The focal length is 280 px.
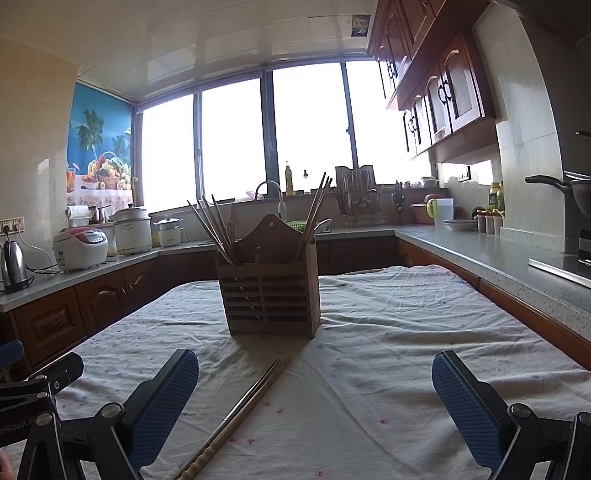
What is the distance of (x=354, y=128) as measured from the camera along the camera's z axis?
2110mm

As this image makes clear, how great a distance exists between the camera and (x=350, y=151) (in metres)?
2.137

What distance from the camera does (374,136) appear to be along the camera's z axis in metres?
2.098

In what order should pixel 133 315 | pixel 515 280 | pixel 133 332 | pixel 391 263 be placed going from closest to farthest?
1. pixel 515 280
2. pixel 133 332
3. pixel 133 315
4. pixel 391 263

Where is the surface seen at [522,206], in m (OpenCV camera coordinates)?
(0.737, -0.132, 0.698)

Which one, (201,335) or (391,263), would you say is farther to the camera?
(391,263)

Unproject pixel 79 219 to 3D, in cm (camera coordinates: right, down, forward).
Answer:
(-148.5, -18.4, 151.4)

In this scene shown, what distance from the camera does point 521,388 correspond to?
7.03 inches

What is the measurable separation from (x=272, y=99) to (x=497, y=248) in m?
2.096

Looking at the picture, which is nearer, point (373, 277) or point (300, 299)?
point (300, 299)

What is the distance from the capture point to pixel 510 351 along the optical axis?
254 millimetres

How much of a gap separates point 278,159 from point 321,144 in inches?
14.41

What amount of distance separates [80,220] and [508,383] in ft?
7.147

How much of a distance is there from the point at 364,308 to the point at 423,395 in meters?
0.266

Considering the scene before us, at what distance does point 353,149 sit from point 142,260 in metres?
1.703

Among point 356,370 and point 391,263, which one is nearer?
point 356,370

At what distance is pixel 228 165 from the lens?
229.6 cm

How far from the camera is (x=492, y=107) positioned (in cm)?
76.8

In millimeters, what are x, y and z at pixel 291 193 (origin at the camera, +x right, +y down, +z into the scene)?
(-33, -339, 2042)

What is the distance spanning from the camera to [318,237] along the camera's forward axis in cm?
149.0

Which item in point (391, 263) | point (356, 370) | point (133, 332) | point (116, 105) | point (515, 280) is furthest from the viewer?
point (116, 105)

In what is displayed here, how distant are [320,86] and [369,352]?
230.5 centimetres

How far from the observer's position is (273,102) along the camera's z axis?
217.6cm
